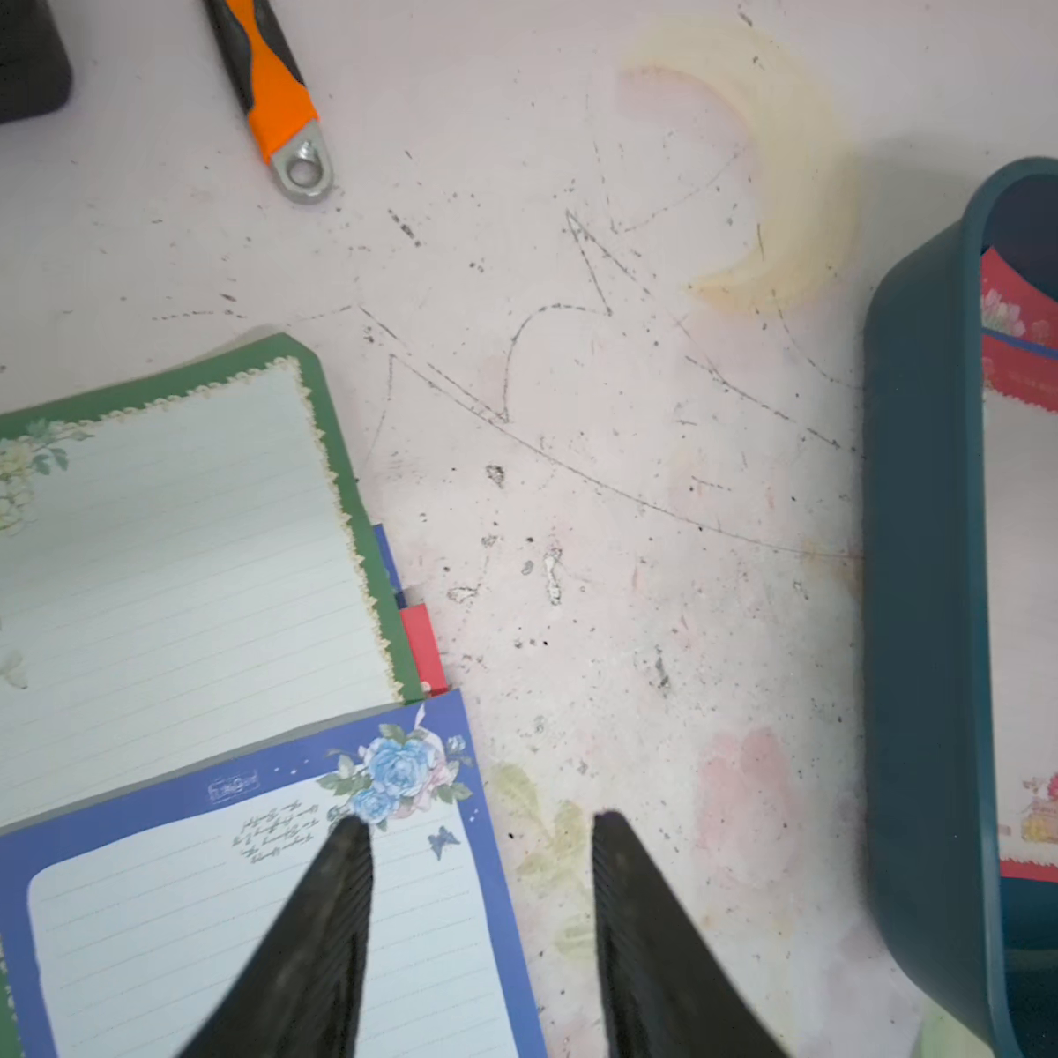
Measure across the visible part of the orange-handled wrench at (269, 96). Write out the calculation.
Physical span ≈ 2.6 cm
Edge pixels: (243, 107), (302, 84)
Apparent span = √((302 - 243)² + (107 - 84)²) = 63 px
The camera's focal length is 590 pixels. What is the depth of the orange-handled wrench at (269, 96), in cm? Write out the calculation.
Distance from the camera = focal length × physical span / apparent span = 590 × 2.6 / 63 = 24.3 cm
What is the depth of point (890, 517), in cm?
26.6
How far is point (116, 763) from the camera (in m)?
0.214
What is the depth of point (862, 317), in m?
0.308
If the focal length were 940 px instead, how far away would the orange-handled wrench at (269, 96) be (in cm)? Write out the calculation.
Distance from the camera = focal length × physical span / apparent span = 940 × 2.6 / 63 = 38.8 cm
